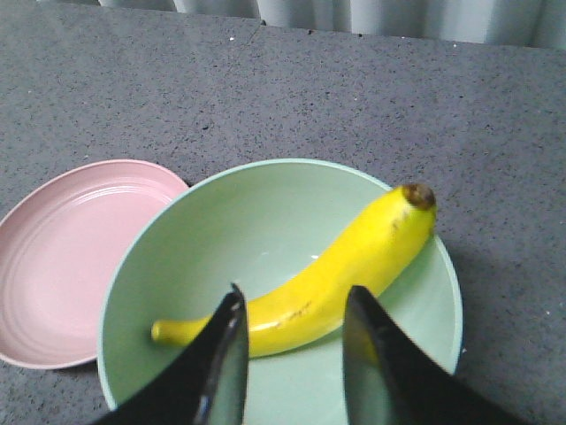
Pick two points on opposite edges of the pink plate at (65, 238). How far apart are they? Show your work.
Actual size ≈ 19.4 cm
Edge pixels: (8, 361), (118, 159)
Apparent size = √((118 - 8)² + (361 - 159)²) = 230 px
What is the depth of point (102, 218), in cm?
41.3
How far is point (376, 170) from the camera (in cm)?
40.5
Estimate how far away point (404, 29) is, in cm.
54.2
